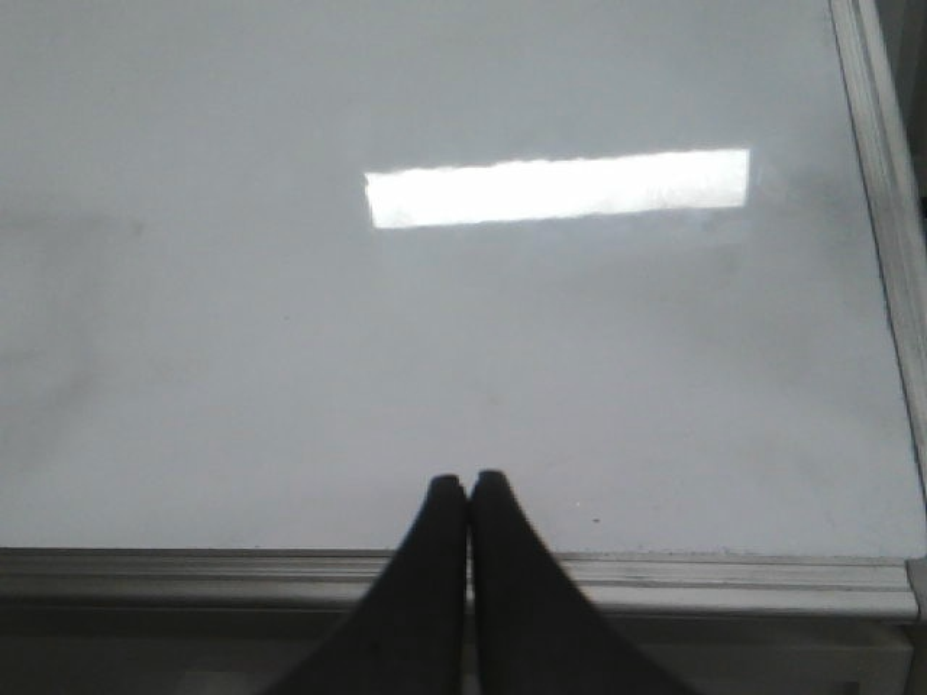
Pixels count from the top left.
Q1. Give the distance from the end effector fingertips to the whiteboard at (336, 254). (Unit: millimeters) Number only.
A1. 205

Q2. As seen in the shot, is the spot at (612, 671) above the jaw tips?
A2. no

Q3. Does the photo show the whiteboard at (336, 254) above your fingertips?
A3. yes

